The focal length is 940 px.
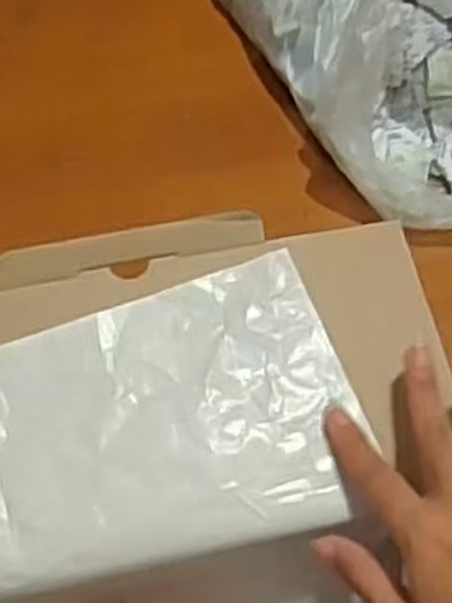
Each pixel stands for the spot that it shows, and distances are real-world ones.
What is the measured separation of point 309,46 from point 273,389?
298 mm

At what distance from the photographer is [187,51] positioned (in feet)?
2.268

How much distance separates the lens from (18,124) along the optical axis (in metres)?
0.661

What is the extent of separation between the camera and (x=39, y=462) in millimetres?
421

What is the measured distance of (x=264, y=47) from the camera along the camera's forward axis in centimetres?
66.6

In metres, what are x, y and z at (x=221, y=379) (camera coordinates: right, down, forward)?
(-0.002, 0.037, 0.439)

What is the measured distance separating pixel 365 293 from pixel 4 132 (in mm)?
317

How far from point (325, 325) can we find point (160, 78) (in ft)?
0.988

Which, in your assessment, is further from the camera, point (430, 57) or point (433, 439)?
point (430, 57)

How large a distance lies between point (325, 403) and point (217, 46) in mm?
350

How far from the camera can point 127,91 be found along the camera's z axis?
0.677 meters

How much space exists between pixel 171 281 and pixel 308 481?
0.395 ft

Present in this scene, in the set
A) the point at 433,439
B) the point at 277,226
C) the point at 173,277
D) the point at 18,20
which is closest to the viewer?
the point at 433,439

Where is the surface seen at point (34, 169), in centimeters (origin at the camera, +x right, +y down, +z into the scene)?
(-13.1, -9.0, 64.6)

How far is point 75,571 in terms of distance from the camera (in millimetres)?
404

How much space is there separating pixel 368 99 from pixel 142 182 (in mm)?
159

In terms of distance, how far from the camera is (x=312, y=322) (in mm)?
449

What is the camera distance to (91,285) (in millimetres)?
463

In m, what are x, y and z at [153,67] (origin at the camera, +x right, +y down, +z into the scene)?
(-0.053, -0.168, 0.688)

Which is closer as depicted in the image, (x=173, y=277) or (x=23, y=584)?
(x=23, y=584)

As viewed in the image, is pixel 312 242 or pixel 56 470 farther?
pixel 312 242

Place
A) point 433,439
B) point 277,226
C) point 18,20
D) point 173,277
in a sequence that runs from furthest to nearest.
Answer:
point 18,20, point 277,226, point 173,277, point 433,439

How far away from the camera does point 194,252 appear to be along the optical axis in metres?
0.466
